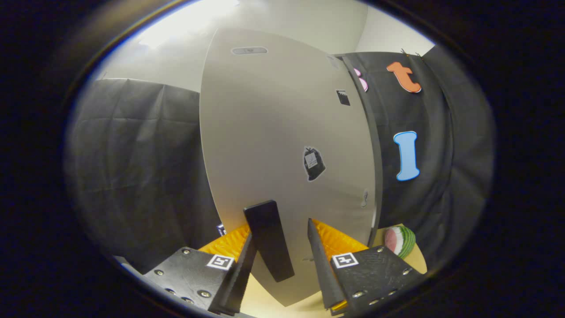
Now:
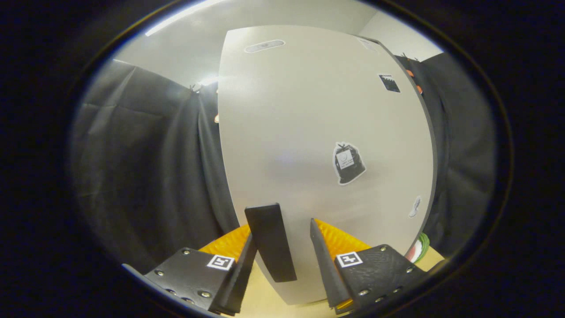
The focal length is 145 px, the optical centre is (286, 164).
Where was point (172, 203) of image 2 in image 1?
[206, 188]
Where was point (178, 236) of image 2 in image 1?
[209, 213]
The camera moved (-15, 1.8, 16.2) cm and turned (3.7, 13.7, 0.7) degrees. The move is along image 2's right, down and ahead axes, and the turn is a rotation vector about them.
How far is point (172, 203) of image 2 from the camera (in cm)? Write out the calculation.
Match in image 1: (206, 188)
Lens distortion: too large to triangulate
Depth ≈ 50.7 cm
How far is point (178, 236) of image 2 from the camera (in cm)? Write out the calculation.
Match in image 1: (209, 213)
Lens distortion: too large to triangulate
Depth ≈ 46.7 cm
